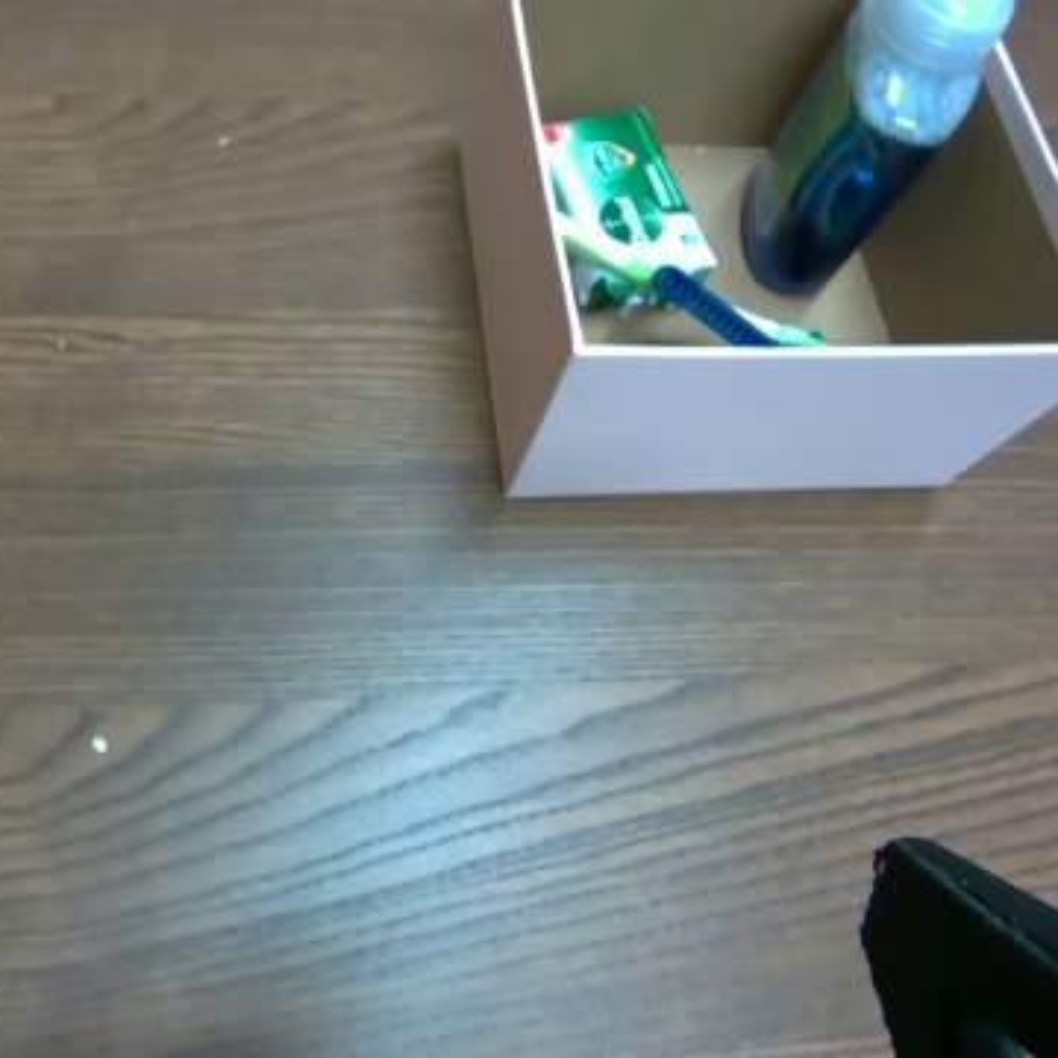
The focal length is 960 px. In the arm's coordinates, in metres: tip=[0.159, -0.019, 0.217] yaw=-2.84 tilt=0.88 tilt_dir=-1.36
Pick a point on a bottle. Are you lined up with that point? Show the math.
Bottle: at (877, 119)
Going straight down, the gripper lands at: (318, 926)
Error right in the picture ≈ 0.182 m
Error up in the picture ≈ 0.266 m
Picture right, in the arm's axes = (cos(yaw), sin(yaw)) = (cos(-2.84), sin(-2.84)) = (-0.955, -0.297)
Picture up, in the arm's axes = (-sin(yaw), cos(yaw)) = (0.297, -0.955)
Move = error right × picture right + error up × picture up = 0.182 × (-0.955, -0.297) + 0.266 × (0.297, -0.955) = (-0.095, -0.308) m
Target = tip + move = (0.159, -0.019) + (-0.095, -0.308) = (0.064, -0.327) m
Length of the move = √((-0.095)² + (-0.308)²) = 0.322 m
Lined up (within 0.02 m)? 0.322 ≥ 0.02, so no
